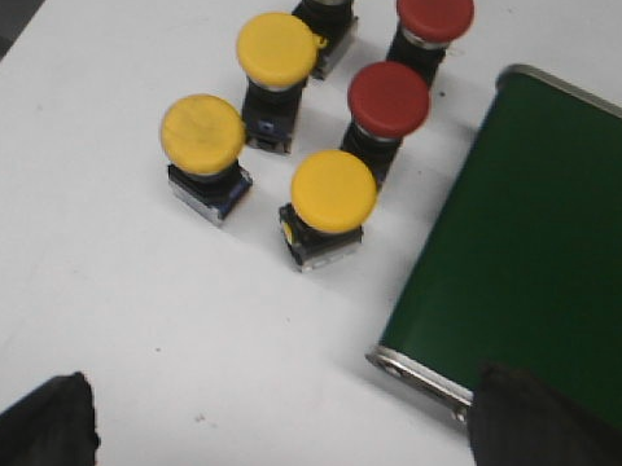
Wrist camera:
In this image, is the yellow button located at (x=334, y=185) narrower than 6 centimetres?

Yes.

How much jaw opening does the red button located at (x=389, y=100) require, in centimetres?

3.7

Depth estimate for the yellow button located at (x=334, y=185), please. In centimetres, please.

28.3

